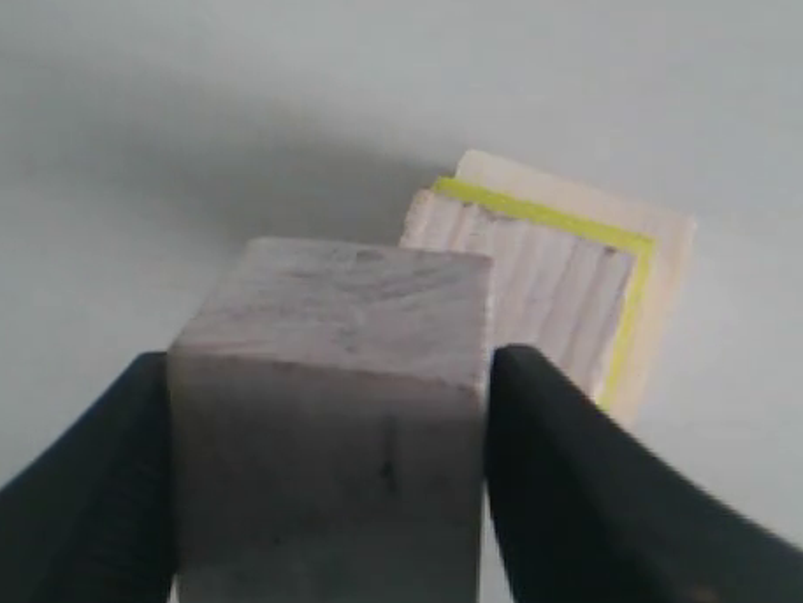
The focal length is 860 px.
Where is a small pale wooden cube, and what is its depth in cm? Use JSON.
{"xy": [331, 370], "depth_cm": 9.6}
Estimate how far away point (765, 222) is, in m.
0.347
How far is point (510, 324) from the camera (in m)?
0.183
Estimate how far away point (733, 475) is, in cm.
33.8
